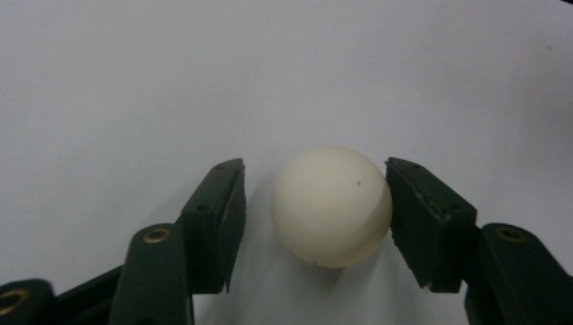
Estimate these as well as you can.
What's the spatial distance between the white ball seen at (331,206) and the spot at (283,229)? 0.018 m
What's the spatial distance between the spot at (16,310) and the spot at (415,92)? 0.186 m
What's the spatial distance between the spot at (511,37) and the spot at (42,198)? 0.308 m
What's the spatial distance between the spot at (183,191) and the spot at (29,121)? 0.078 m
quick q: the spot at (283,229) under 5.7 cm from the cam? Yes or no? no
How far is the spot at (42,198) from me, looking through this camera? 0.111 m
